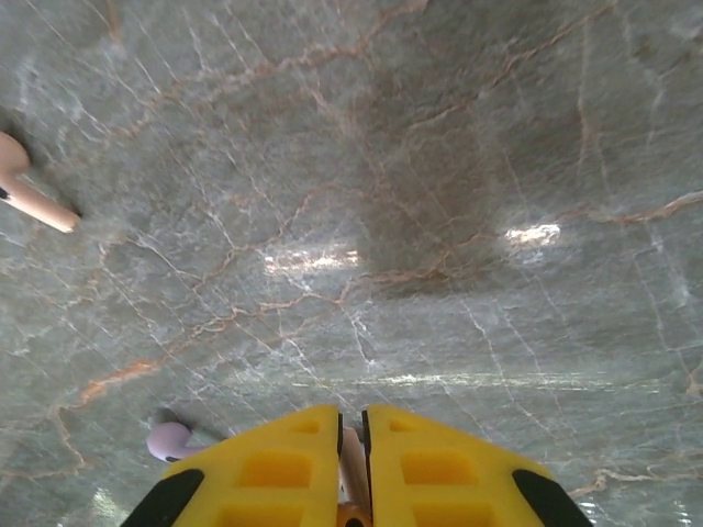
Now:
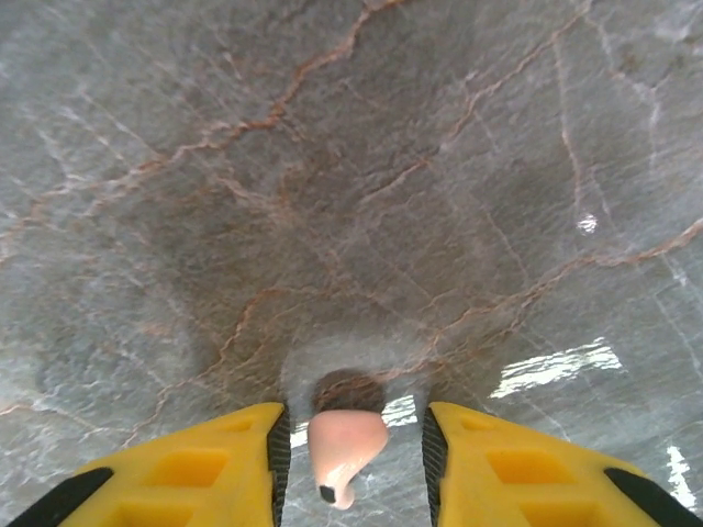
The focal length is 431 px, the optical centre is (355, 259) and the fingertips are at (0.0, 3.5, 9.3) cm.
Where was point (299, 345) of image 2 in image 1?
[340, 235]
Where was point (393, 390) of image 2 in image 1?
[404, 290]
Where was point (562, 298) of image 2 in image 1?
[555, 241]
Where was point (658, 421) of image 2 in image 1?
[619, 370]
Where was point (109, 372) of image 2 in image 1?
[196, 227]
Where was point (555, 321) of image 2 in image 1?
[545, 259]
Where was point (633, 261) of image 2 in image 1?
[619, 222]
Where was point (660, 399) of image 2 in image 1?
[623, 350]
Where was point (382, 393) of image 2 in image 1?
[395, 291]
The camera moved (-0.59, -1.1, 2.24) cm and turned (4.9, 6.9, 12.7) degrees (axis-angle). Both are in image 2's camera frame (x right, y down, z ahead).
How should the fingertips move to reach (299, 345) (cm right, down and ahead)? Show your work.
Match in image 1: (340, 235)
Lens distortion: small
Without the rotation = (340, 235) rotated by (-4.9, -6.9, -12.7) degrees = (287, 281)
Disparity in y = 281 - 345 = -64 px
Pixels from centre = 281 - 259 = 22 px
Depth = (focal length * move down - pixels from centre * move ahead) / disparity = (431 * (-1.1) - 22 * 2.24) / (-64) = (-474.1 - 49.28) / (-64) = -523.38 / (-64) = 8.2 cm
Right of the camera = (x - centre x) * depth / focal length = (299 - 355) * 8.2 / 431 = -1.1 cm
Down from the camera = (y - centre y) * depth / focal length = (345 - 259) * 8.2 / 431 = 1.6 cm
From the fingertips = (right, down, depth) - fingertips = (-1.1, 1.6, 8.2) - (0.0, 3.5, 9.3) = (-1.1, -1.9, -1.1) cm
If I closed now, would that point be between the fingertips? no
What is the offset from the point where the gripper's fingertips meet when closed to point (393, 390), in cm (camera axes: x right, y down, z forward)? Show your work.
Match in image 1: (404, 290)
Lens distortion: small
Without the rotation = (404, 290) rotated by (-4.9, -6.9, -12.7) degrees = (362, 321)
Disparity in y = 321 - 390 = -69 px
Pixels from centre = 321 - 259 = 62 px
Depth = (focal length * move down - pixels from centre * move ahead) / disparity = (431 * (-1.1) - 62 * 2.24) / (-69) = (-474.1 - 138.88) / (-69) = -612.98 / (-69) = 8.9 cm
Right of the camera = (x - centre x) * depth / focal length = (393 - 355) * 8.9 / 431 = 0.8 cm
Down from the camera = (y - centre y) * depth / focal length = (390 - 259) * 8.9 / 431 = 2.7 cm
From the fingertips = (right, down, depth) - fingertips = (0.8, 2.7, 8.9) - (0.0, 3.5, 9.3) = (0.8, -0.8, -0.4) cm
If I closed now, would that point be between the fingertips? yes
